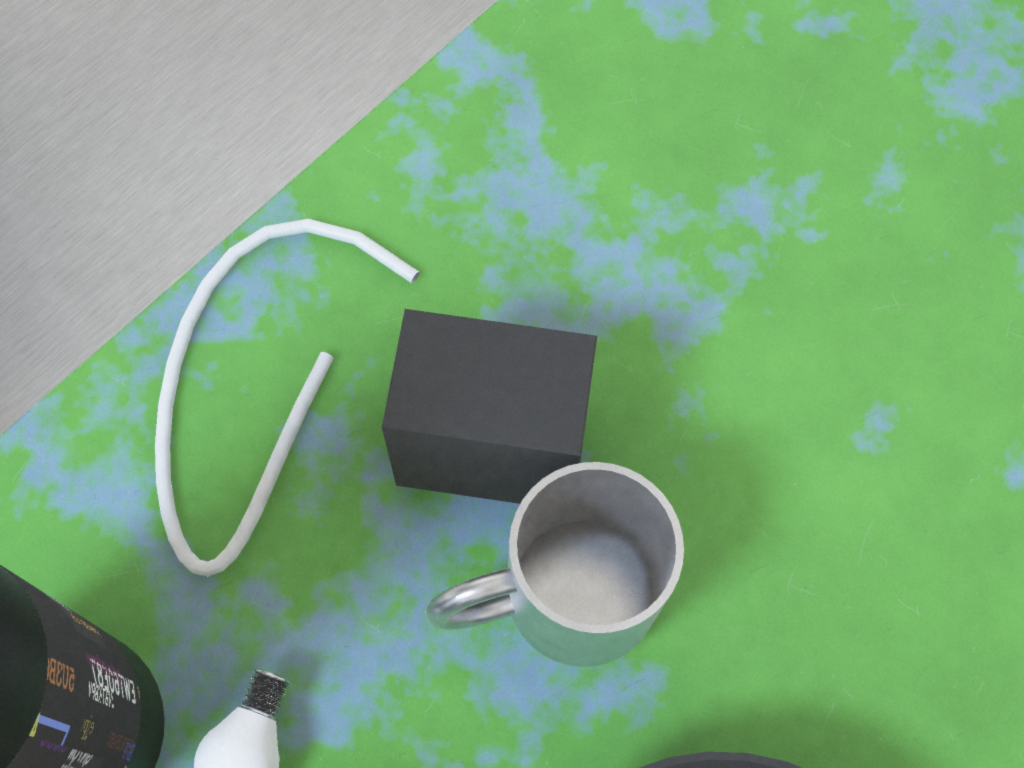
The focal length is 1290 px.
From the image, the width of the box is estimated at 8.0 cm.
Measured in 3D, the distance from the bulb at (x=247, y=729) to the mug at (x=578, y=567) is 15.7 cm.
